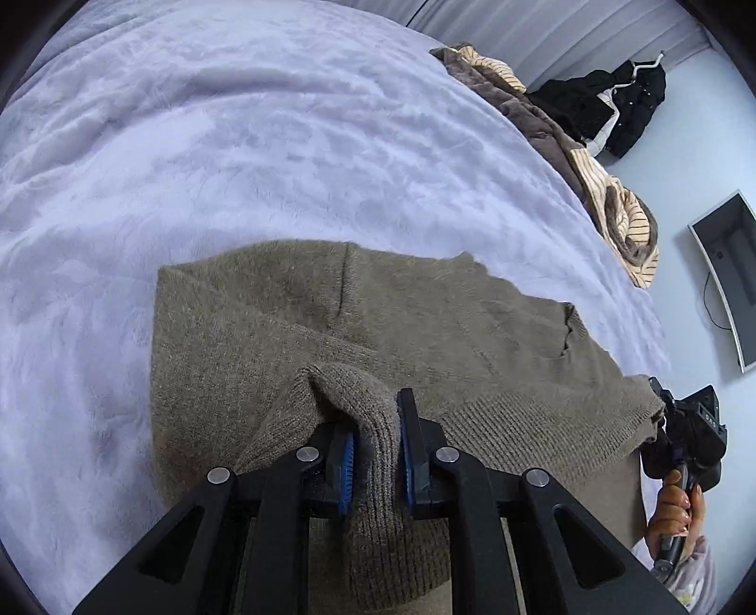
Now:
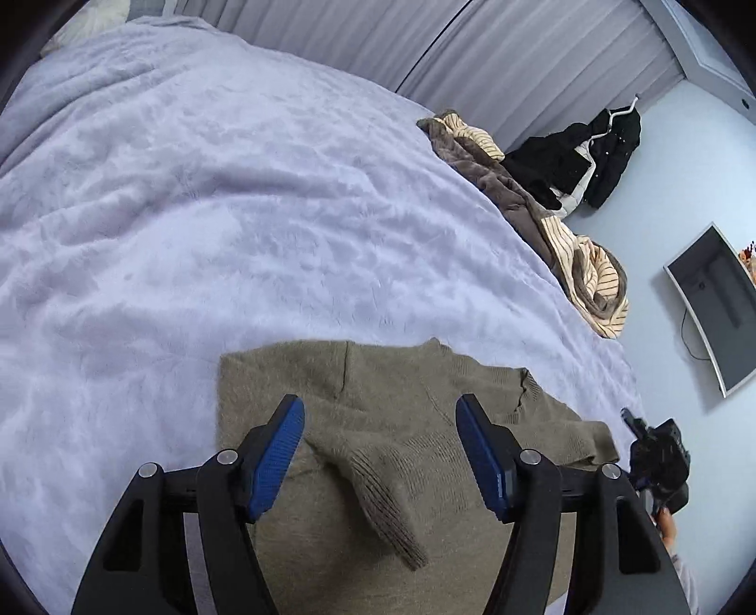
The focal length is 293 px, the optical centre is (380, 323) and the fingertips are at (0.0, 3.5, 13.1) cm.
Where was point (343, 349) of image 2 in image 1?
[341, 253]
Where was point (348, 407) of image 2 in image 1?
[346, 340]
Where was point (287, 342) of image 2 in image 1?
[256, 244]
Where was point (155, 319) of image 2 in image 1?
[89, 234]
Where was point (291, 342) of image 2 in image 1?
[263, 243]
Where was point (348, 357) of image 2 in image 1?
[348, 265]
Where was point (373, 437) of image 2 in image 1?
[383, 385]
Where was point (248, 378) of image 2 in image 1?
[191, 295]
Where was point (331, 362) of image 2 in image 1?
[322, 271]
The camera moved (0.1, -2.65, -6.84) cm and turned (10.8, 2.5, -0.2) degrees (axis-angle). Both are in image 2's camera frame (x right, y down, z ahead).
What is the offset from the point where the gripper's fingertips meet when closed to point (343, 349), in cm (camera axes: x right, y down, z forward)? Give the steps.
Same point in image 1: (341, 253)
Lens distortion: small
Corrected for the turn = (341, 253) rotated by (-10.8, -2.5, 0.2) degrees = (329, 309)
Shift in y = 309 - 349 = -40 px
Pixels from centre = 309 - 323 = -14 px
Depth = (focal length · move down - pixels from centre · move ahead) / shift = (293 · (-2.65) - (-14) · (-6.84)) / (-40) = (-776.45 - 95.76) / (-40) = -872.21 / (-40) = 21.8 cm
Right of the camera = (x - centre x) · depth / focal length = (343 - 380) · 21.8 / 293 = -2.8 cm
Down from the camera = (y - centre y) · depth / focal length = (349 - 323) · 21.8 / 293 = 1.9 cm
From the fingertips = (right, down, depth) - fingertips = (-2.8, 1.9, 21.8) - (0.0, 3.5, 13.1) = (-2.8, -1.6, 8.7) cm
Between the fingers? no
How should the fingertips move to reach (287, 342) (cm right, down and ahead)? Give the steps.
Same point in image 1: (256, 244)
Lens distortion: too large to triangulate
Depth ≈ 19.7 cm
Right of the camera ≈ -6.5 cm
Down from the camera ≈ 1.3 cm
From the fingertips = (right, down, depth) - fingertips = (-6.5, 1.3, 19.7) - (0.0, 3.5, 13.1) = (-6.5, -2.2, 6.6) cm
Between the fingers? no
